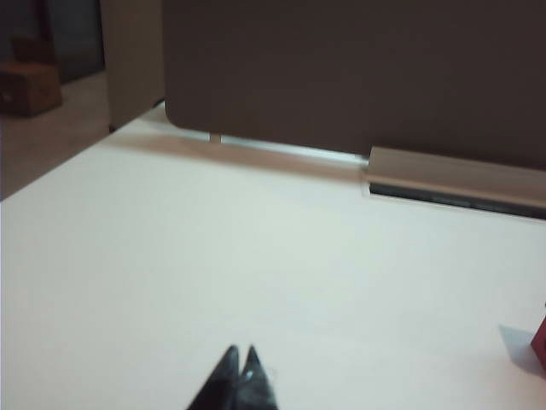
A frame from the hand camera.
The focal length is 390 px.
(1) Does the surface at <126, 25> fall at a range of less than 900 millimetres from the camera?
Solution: nope
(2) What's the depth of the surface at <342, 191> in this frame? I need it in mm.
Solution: Roughly 674 millimetres.
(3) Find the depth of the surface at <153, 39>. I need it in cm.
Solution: 216.1 centimetres or so.
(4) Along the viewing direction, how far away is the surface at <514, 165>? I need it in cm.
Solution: It's roughly 74.2 centimetres from the lens.
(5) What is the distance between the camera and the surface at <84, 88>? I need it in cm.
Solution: 337.8 centimetres from the camera.
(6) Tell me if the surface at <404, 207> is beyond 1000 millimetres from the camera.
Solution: nope
